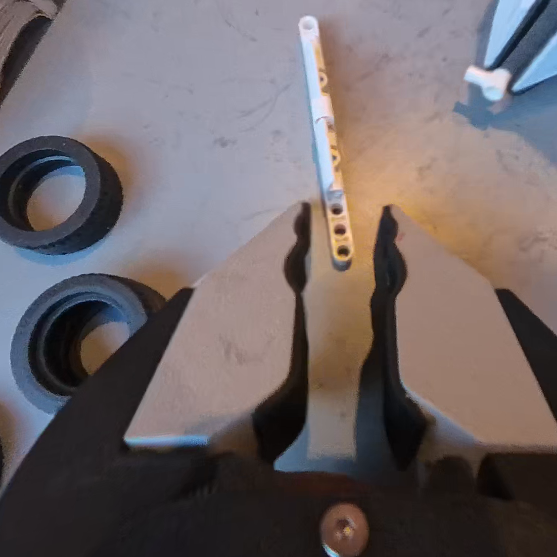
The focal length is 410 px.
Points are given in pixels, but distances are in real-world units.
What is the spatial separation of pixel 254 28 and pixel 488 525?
18.8 cm

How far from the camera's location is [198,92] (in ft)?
0.560

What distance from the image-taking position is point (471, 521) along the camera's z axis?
0.050m

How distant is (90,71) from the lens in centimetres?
18.0

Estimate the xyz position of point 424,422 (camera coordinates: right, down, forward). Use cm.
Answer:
(2.5, 2.4, 6.7)

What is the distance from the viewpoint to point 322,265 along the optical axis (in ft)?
0.495

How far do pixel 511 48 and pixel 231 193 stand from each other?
116 mm

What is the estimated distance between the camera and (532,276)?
0.136 m

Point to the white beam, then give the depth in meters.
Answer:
[325, 139], 0.145 meters

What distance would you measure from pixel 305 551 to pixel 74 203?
0.516ft

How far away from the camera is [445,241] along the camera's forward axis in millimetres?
144

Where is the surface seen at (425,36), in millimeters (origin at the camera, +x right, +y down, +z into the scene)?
(63, -104, 158)

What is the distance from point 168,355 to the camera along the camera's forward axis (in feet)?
0.275

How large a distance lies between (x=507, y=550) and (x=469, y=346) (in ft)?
0.118

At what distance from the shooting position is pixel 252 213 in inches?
6.26
